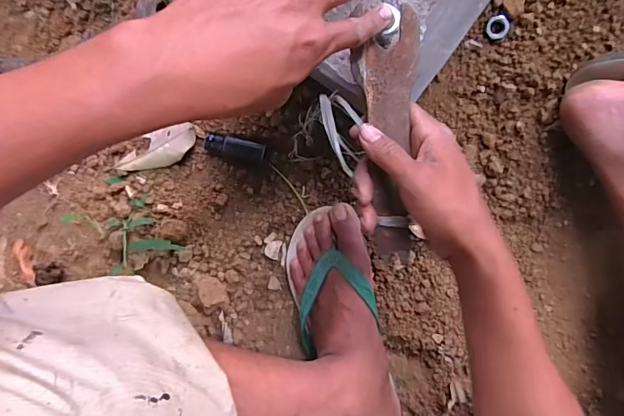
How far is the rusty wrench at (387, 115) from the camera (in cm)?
36.0
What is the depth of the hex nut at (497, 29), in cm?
48.7
